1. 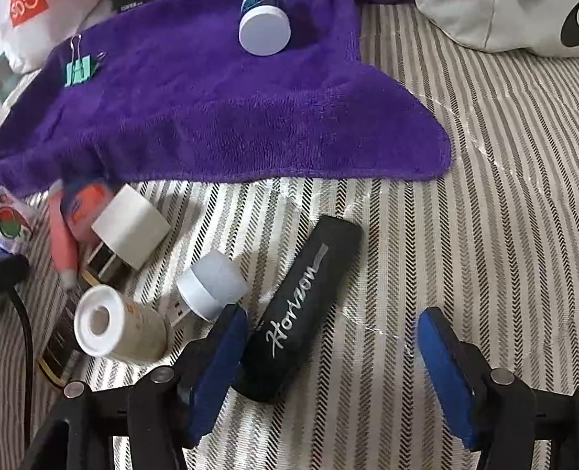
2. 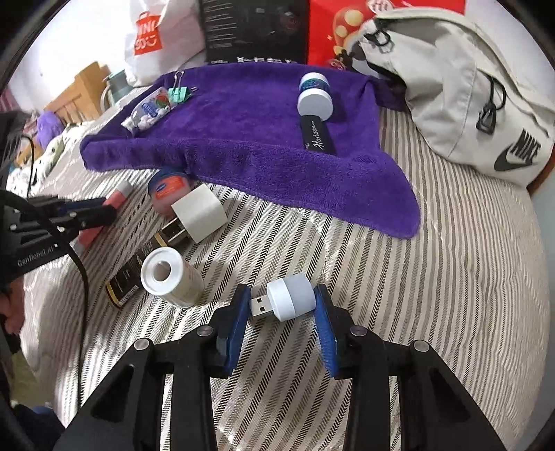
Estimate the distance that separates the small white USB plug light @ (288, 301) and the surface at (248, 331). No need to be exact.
around 34 mm
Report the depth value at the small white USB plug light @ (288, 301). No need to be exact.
around 104 mm
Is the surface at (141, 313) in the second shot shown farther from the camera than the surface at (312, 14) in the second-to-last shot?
no
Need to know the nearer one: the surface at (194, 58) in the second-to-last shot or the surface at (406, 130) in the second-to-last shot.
the surface at (406, 130) in the second-to-last shot
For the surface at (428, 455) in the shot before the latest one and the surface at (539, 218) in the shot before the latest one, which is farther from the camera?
the surface at (539, 218) in the shot before the latest one
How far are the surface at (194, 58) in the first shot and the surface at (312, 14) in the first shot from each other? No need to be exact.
around 104 mm
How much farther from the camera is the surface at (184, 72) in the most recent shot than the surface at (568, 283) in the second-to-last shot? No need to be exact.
149 mm
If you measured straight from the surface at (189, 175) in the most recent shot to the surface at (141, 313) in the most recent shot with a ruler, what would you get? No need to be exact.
around 119 mm
